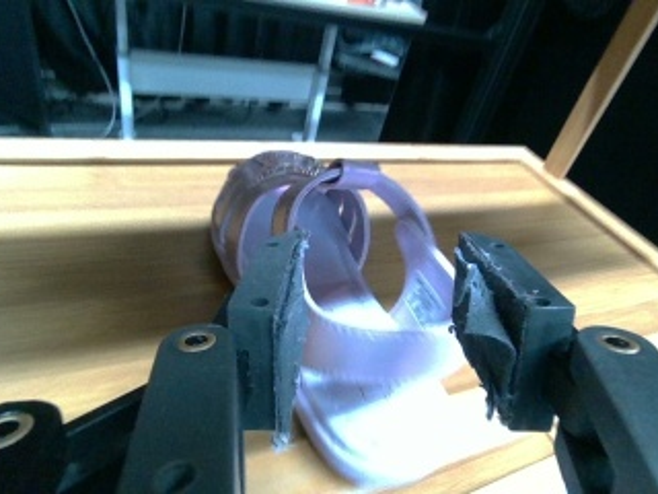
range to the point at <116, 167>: 25.8 centimeters
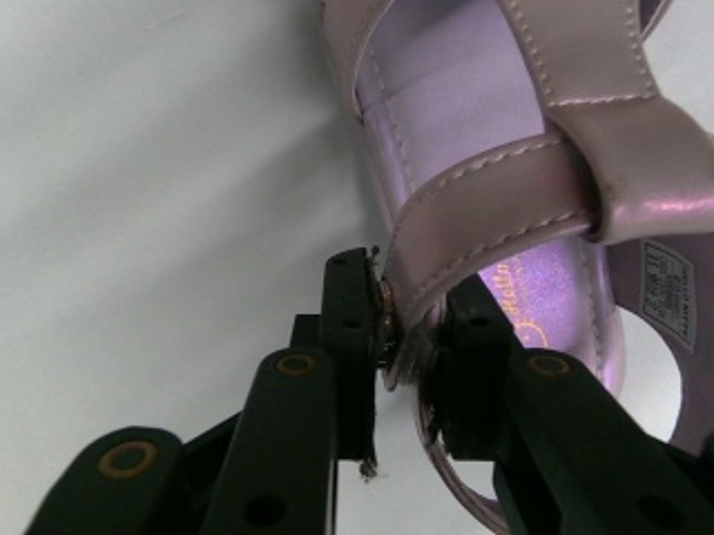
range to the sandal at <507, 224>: 6.8 centimeters
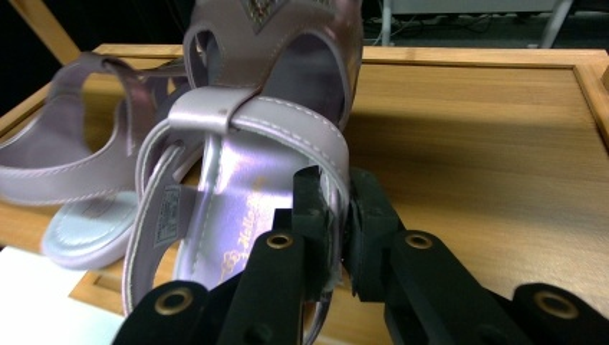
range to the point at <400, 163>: 18.3 centimeters
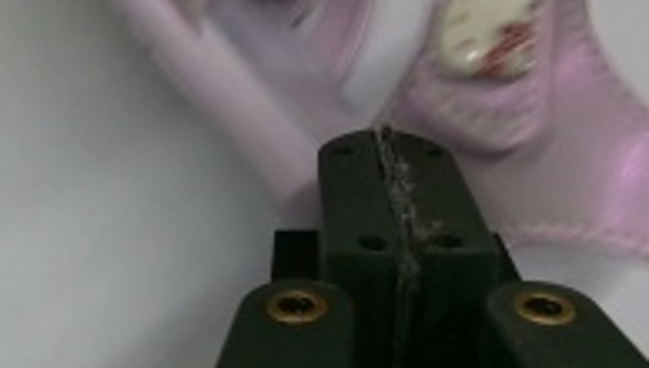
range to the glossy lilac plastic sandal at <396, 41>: 19.7 centimeters
